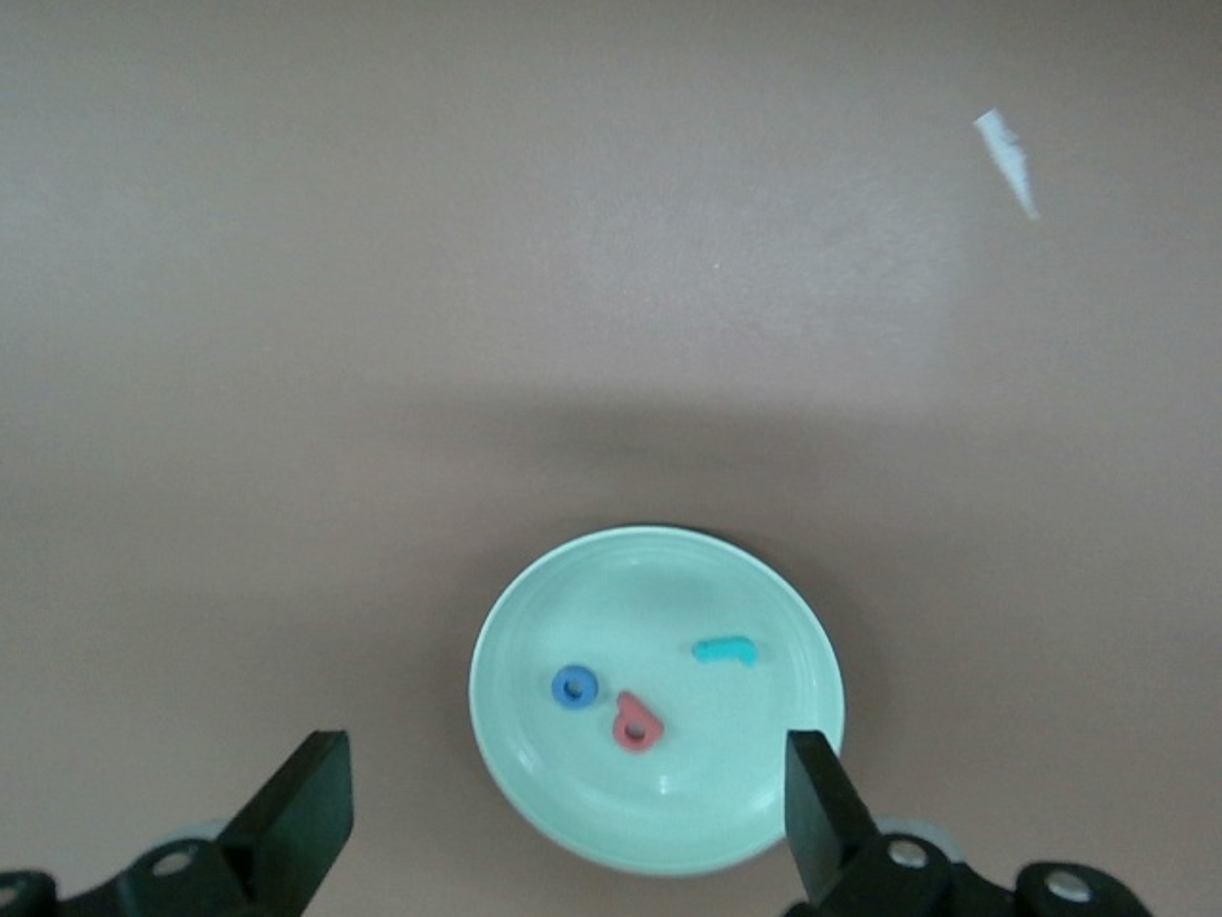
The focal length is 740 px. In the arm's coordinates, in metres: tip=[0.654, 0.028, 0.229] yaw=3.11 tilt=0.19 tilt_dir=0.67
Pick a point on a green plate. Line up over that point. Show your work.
Green plate: pixel (575, 791)
Spot straight below the gripper: (663, 489)
Error right in the image: about -0.050 m
Error up in the image: about -0.177 m
Image right, in the arm's axes = (cos(yaw), sin(yaw)) = (cos(3.11), sin(3.11)) = (-1.000, 0.032)
Image up, in the arm's axes = (-sin(yaw), cos(yaw)) = (-0.032, -1.000)
Move = error right * image right + error up * image up = -0.050 * (-1.000, 0.032) + (-0.177) * (-0.032, -1.000) = (0.056, 0.175) m
Goal = tip + move = (0.654, 0.028) + (0.056, 0.175) = (0.710, 0.203) m
Length of the move = sqrt(0.056^2 + 0.175^2) = 0.184 m
Lined up before the move (within 0.02 m)? 0.184 >= 0.02, so no
